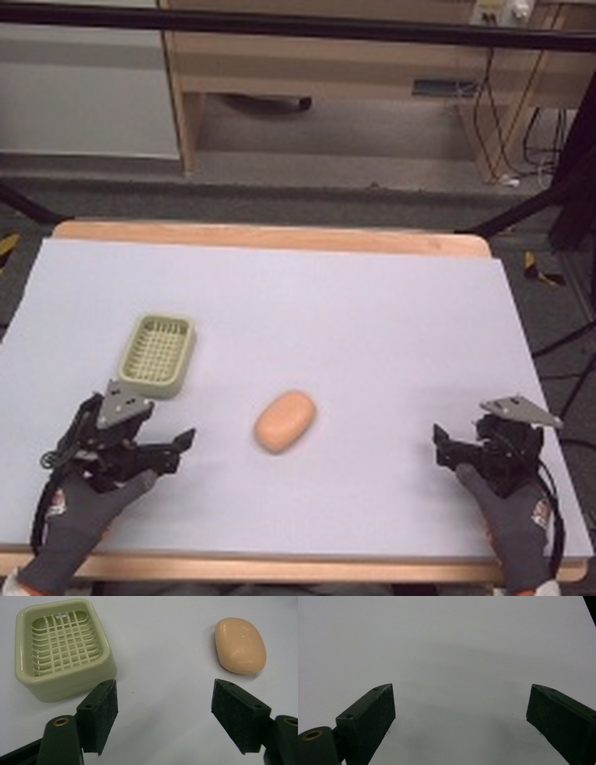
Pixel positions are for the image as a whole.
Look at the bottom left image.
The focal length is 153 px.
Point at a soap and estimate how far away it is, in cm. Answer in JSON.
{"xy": [241, 645], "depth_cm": 17.6}
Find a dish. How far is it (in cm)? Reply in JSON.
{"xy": [63, 645], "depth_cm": 17.1}
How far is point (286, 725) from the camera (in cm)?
6.0
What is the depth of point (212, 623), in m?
0.234
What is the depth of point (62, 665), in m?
0.155
